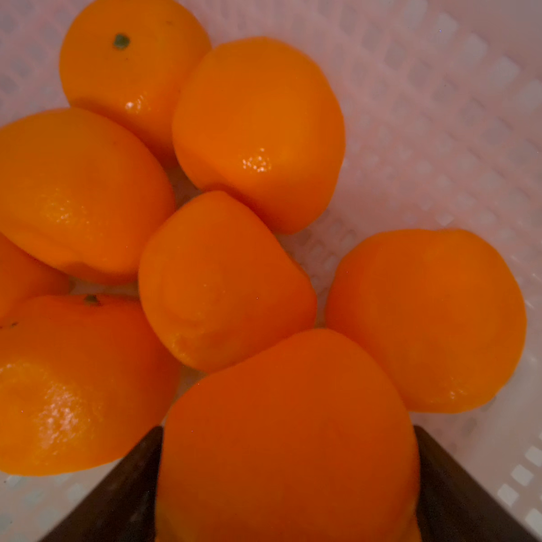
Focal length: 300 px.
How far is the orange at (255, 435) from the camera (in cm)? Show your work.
True span ≈ 6.5 cm
Edges: (163, 435), (415, 435)
Apparent span = 415 - 163 = 252 px
Depth = focal length · true span / apparent span = 300 · 6.5 / 252 = 7.7 cm
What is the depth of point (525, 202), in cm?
10.7
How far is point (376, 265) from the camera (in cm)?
11.5
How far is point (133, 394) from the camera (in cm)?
11.5
